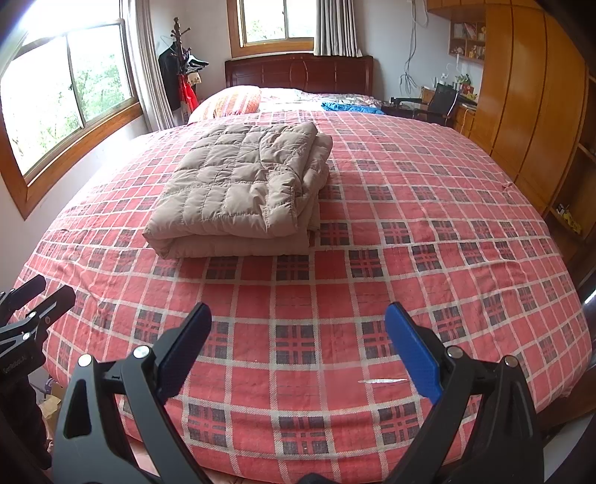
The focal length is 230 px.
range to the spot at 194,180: 10 in
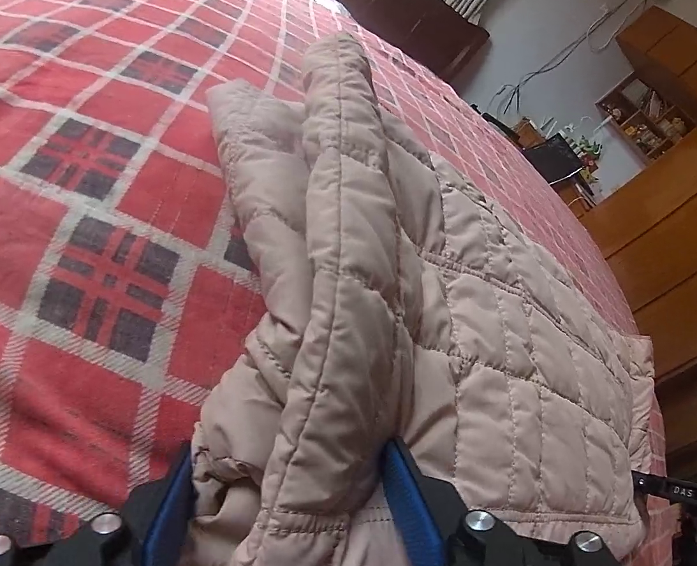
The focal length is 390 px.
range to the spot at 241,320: 6 in
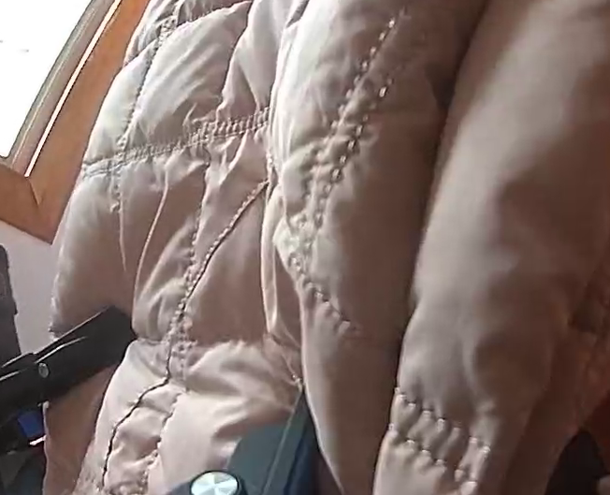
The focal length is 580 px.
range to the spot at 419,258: 3 in
